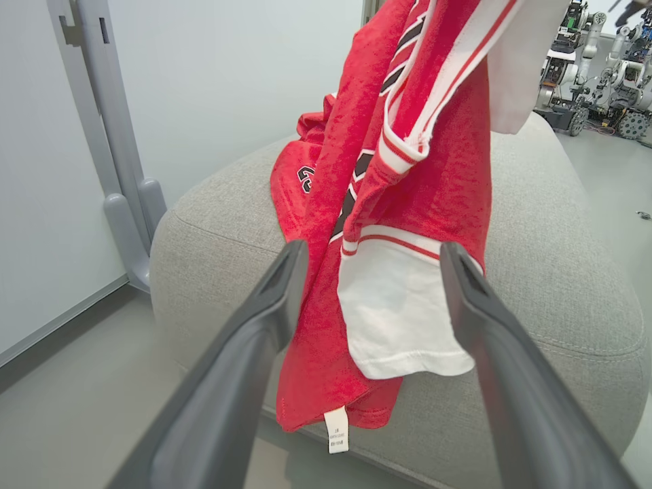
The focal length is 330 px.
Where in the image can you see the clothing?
(418, 189)

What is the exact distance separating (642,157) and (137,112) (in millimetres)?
2912

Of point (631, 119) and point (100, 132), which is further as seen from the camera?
point (631, 119)

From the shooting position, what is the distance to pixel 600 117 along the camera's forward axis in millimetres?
2342

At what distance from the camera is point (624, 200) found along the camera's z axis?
4.404 feet

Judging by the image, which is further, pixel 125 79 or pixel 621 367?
pixel 125 79

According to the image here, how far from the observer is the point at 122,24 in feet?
1.804

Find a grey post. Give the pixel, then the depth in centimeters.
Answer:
[125,203], 61.2 centimeters

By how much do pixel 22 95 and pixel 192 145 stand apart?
29.3cm

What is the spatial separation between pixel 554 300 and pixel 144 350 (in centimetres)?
59.6

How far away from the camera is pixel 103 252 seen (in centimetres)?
63.1

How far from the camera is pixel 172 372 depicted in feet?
1.758

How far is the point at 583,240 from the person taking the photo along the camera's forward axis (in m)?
0.341

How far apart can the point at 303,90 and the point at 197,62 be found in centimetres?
39.2

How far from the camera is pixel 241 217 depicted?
1.172 feet

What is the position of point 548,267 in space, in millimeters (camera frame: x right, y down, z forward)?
(218, 23, 303)

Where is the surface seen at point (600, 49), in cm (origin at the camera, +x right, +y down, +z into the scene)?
(180.6, -130.0, 199.4)

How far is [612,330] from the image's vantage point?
0.845 feet

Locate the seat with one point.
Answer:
(554, 272)
